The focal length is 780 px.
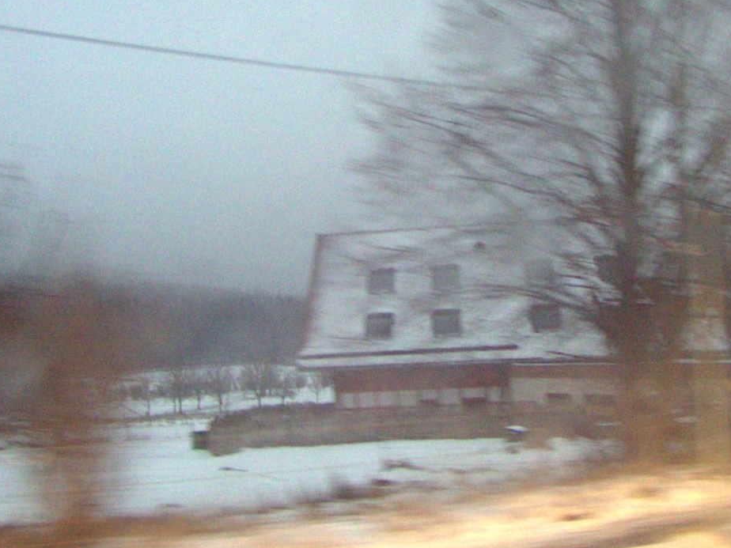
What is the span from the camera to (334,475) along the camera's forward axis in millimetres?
15165

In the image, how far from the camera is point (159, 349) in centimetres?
665

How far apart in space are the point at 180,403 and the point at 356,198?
239 inches

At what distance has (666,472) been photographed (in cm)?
890

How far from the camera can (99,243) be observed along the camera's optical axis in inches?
251

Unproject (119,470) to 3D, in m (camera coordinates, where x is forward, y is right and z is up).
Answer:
(6.81, -2.19, -1.67)

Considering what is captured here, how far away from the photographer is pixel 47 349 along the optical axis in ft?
21.6

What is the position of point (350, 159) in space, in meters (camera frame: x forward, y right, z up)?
(11.63, -0.22, 1.61)

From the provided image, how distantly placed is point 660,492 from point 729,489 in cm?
95

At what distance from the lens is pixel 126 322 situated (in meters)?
6.72

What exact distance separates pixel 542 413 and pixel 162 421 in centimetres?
2541

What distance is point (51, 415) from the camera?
21.5 feet

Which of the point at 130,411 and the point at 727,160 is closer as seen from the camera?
the point at 130,411

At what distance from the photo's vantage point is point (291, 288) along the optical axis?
11.2 metres

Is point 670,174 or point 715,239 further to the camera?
point 670,174

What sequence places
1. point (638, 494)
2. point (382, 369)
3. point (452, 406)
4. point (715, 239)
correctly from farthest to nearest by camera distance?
1. point (382, 369)
2. point (452, 406)
3. point (638, 494)
4. point (715, 239)

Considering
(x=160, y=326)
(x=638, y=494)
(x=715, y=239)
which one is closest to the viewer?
(x=715, y=239)

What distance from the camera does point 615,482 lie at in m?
8.55

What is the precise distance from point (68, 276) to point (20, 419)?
1.47 m

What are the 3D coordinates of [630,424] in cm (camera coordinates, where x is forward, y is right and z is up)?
(1349, 465, -255)

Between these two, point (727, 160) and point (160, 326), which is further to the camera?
point (727, 160)

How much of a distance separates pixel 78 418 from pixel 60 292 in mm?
1047

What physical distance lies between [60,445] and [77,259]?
150 cm
